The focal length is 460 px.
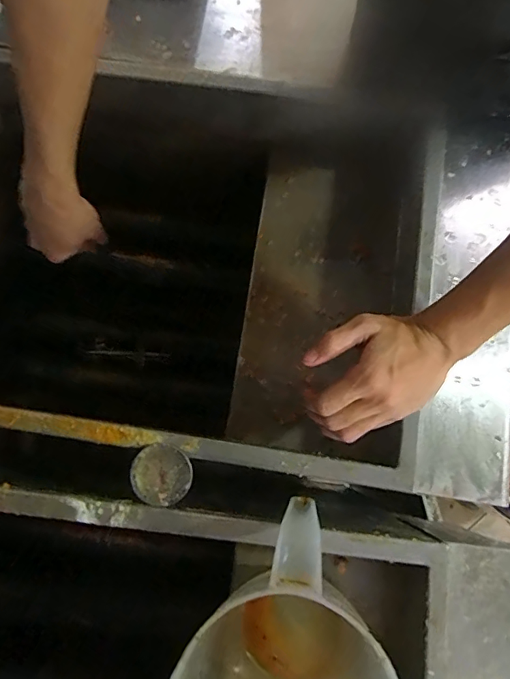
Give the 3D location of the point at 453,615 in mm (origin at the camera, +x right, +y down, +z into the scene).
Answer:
(162, 225, 377)

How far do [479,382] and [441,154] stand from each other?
22.9cm

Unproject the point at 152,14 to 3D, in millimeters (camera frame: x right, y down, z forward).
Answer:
(-125, -396, 564)

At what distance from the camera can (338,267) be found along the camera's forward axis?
0.54 metres

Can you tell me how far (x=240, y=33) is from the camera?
559 millimetres

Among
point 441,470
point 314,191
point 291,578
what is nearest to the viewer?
point 291,578

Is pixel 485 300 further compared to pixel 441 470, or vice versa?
pixel 441 470

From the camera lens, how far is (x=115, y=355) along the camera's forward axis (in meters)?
0.65

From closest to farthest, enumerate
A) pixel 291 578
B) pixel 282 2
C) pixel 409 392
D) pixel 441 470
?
pixel 291 578 → pixel 409 392 → pixel 441 470 → pixel 282 2

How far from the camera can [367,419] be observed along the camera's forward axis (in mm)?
378

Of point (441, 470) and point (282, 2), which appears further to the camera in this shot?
point (282, 2)

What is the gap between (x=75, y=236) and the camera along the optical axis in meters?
0.50

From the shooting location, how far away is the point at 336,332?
376mm

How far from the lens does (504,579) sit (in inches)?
15.21

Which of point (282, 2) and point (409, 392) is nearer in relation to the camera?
point (409, 392)

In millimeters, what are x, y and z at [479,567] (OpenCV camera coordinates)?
(188, 191, 389)

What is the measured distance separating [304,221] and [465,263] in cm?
18.7

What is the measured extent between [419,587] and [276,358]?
0.25m

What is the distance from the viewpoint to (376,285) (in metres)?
0.52

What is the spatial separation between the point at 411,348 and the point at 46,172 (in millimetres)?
362

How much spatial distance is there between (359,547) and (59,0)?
1.631ft

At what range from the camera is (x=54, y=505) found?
1.316ft

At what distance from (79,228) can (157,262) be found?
175 mm
